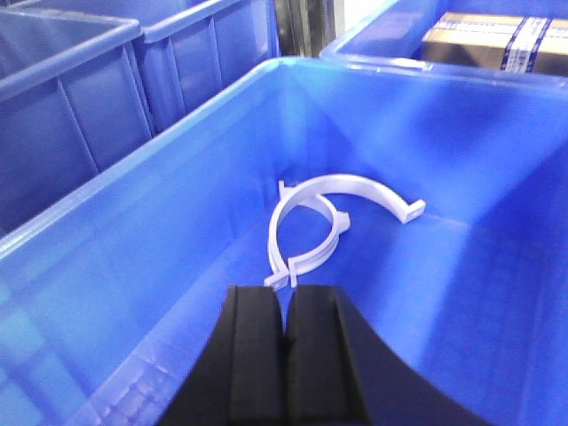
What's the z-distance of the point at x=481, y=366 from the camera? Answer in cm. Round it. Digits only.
34

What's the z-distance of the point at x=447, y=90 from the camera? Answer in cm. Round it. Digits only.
39

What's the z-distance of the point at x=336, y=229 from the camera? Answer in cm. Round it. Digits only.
44

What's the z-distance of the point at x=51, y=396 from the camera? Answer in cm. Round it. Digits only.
31

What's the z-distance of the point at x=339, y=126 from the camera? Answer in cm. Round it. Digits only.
47

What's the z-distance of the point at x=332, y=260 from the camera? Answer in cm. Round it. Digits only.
44

